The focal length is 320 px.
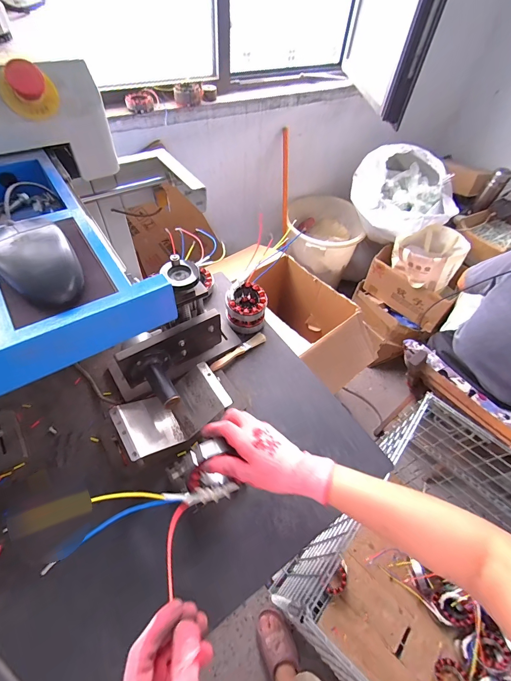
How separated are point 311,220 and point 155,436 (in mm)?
1482

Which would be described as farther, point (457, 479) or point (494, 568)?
point (457, 479)

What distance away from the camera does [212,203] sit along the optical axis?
1424 millimetres

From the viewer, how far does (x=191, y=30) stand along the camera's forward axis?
106.4 cm

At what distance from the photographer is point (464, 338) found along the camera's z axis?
3.181 feet

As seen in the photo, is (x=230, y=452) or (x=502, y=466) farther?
(x=502, y=466)

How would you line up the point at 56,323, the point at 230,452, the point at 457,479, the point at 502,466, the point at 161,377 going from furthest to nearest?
the point at 457,479, the point at 502,466, the point at 161,377, the point at 230,452, the point at 56,323

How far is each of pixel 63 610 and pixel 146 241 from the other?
125.3cm

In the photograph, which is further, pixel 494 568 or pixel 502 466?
pixel 502 466

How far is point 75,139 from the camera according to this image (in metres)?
0.425

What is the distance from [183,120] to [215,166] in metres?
0.216

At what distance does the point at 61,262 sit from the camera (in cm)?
26.5

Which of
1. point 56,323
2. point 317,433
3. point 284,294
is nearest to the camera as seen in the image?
point 56,323

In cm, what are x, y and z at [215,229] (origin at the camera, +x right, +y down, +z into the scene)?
(-18.6, -51.9, 150.4)

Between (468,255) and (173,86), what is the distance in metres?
1.249

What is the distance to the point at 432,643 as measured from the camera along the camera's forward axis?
908 mm

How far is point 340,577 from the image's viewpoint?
974 millimetres

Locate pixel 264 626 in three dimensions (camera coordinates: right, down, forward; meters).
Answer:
(0.028, 0.877, 0.987)

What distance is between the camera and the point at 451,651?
88.8 centimetres

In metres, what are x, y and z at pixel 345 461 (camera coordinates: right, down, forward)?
(0.162, 0.217, 0.576)

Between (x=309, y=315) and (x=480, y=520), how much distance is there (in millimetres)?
1085

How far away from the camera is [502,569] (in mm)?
293

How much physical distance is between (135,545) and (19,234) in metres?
0.440
